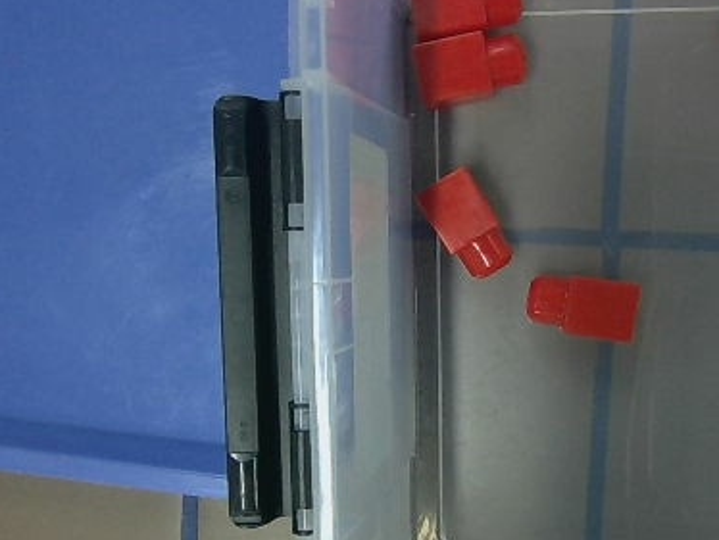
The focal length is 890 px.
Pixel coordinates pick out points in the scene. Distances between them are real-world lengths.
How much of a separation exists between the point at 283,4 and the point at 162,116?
0.304 ft

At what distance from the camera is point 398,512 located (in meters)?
0.474

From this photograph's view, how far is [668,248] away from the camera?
485 mm

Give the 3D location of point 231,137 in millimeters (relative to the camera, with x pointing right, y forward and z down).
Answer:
(-50, 363, -52)

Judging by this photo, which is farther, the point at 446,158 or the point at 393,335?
the point at 446,158

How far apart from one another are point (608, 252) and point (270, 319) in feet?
0.711

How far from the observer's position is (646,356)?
1.601ft

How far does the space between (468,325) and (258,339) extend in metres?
0.172

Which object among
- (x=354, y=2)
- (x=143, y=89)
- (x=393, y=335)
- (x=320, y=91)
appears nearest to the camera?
(x=320, y=91)

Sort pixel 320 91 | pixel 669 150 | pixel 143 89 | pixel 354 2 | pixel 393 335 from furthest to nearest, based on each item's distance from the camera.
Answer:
pixel 143 89, pixel 669 150, pixel 393 335, pixel 354 2, pixel 320 91

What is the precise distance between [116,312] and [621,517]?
0.315 m

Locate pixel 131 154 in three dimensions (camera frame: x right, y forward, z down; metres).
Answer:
(-0.129, 0.526, -0.065)

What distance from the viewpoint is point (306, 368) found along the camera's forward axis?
34.9 centimetres

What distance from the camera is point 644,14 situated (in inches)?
18.95

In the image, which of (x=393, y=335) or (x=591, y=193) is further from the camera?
(x=591, y=193)

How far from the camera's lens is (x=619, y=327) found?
455 millimetres

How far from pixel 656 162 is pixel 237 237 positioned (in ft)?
0.814

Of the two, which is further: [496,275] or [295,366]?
[496,275]

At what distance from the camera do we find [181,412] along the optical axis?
1.722 ft

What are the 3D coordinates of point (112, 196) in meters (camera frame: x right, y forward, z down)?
(-0.141, 0.528, -0.041)

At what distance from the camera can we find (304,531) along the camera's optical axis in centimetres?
35.5

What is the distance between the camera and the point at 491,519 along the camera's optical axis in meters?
0.502

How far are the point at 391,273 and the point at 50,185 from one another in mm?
219
